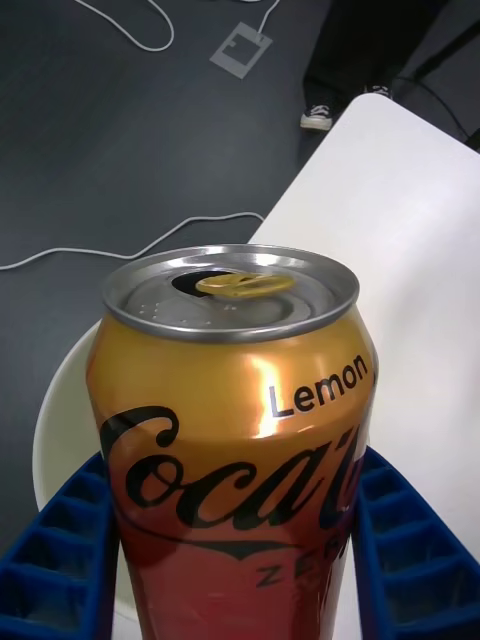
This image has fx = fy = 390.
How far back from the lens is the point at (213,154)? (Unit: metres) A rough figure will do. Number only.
1.5
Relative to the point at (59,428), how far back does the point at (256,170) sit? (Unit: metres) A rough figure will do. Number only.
1.2
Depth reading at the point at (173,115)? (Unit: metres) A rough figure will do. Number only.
1.5
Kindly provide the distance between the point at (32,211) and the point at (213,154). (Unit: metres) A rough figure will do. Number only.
0.7
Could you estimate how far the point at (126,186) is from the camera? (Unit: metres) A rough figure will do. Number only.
1.4
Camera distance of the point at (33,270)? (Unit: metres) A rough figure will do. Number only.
1.3
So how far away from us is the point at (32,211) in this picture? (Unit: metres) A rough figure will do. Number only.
1.3
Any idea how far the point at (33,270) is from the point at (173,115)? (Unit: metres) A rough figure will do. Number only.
0.8
